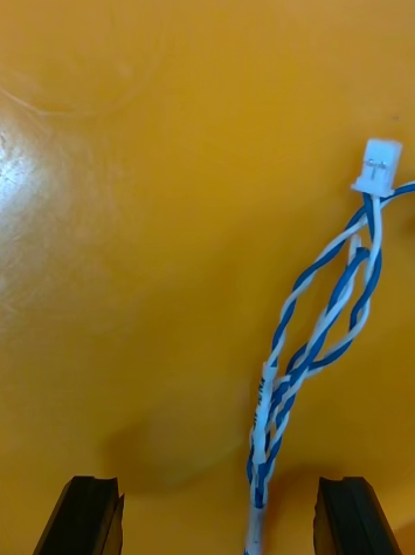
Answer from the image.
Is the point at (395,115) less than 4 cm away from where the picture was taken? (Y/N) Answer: N
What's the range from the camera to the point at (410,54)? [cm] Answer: 6.8 cm
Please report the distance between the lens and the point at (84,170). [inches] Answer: 3.1 in
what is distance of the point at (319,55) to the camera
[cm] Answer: 6.9 cm
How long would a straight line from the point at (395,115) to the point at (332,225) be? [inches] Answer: 0.8 in
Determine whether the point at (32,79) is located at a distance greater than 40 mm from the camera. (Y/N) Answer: Y
